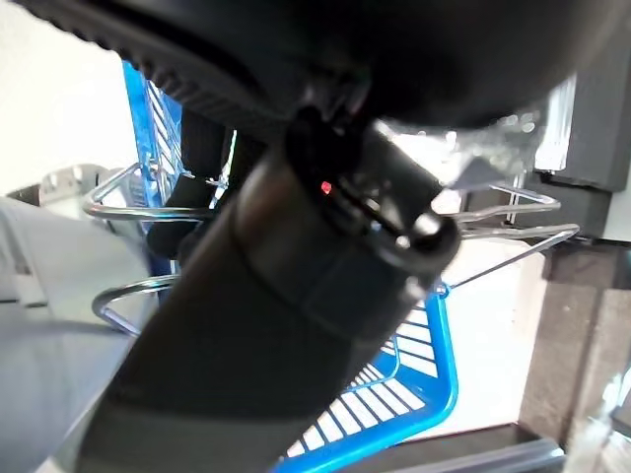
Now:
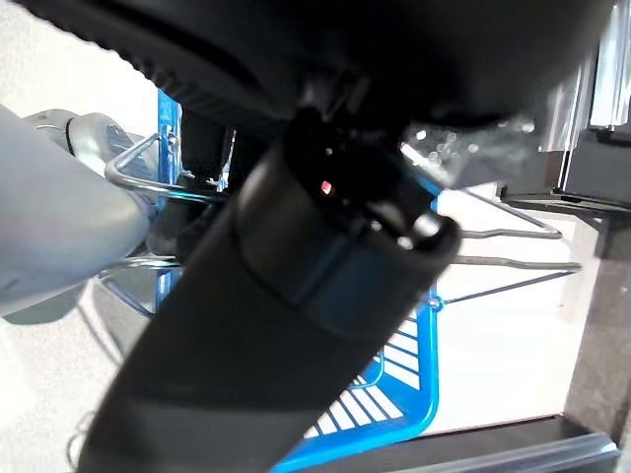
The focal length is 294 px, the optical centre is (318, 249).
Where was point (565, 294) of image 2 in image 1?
[516, 312]
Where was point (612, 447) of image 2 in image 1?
[559, 453]
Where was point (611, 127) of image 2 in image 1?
[552, 171]
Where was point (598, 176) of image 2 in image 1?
[541, 211]
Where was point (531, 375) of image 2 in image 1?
[488, 386]
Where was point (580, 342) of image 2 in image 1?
[530, 355]
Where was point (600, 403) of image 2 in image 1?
[549, 412]
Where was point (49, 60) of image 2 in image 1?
[50, 83]
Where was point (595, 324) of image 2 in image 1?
[543, 339]
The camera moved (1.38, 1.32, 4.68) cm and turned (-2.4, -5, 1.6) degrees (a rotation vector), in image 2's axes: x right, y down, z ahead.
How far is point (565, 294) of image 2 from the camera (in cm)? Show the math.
In image 1: (516, 312)
Lens distortion: small
With the camera's turn undone = (516, 312) rotated by (2.4, 5, -1.6) degrees = (556, 297)
Disparity in x = 556 - 565 = -9 px, too small to triangulate
Estimated depth ≈ 75.1 cm
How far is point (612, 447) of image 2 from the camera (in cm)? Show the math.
In image 1: (559, 453)
Lens distortion: too large to triangulate
Estimated depth ≈ 68.3 cm
